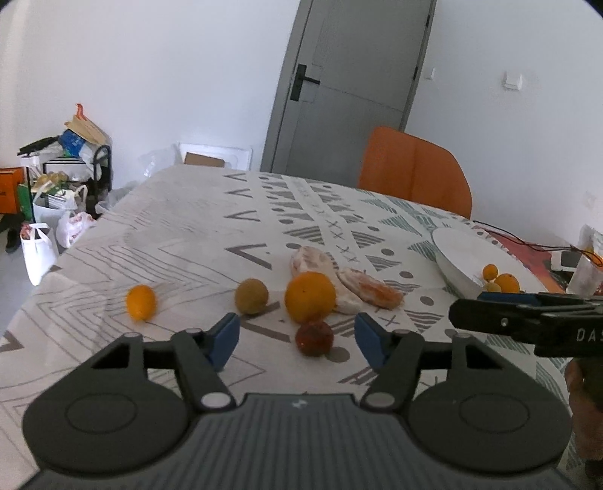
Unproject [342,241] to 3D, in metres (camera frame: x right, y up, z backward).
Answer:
(0.052, 0.013, -0.343)

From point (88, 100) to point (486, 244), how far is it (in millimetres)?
2066

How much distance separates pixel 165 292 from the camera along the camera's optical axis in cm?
19.6

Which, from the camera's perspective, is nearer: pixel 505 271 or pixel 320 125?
pixel 505 271

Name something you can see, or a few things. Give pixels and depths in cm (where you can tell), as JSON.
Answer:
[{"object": "orange chair", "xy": [413, 171], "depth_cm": 87.4}, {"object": "dark red fruit", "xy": [314, 338], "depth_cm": 17.7}, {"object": "grey door", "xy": [350, 83], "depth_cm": 149.9}, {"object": "brown-green round fruit", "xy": [251, 296], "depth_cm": 19.8}, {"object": "clear cup", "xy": [585, 264]}, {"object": "small kumquat", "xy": [141, 302], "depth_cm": 16.4}]

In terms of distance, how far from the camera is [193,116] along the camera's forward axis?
144.8 cm

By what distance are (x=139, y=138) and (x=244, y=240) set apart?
163.7 cm

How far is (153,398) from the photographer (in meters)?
0.054

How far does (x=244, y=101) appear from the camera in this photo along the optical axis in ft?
4.806

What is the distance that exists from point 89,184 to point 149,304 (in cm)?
168.2

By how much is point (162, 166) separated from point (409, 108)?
5.264 feet

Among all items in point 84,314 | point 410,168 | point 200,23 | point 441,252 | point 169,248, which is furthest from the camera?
point 200,23

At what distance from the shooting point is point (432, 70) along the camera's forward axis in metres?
1.370

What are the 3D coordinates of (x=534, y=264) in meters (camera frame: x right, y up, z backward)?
(0.594, -0.030, -0.526)

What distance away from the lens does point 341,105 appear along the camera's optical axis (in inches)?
61.73

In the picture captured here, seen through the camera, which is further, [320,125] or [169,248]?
[320,125]

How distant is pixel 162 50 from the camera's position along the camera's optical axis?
1179 mm

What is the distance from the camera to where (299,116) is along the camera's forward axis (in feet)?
5.139
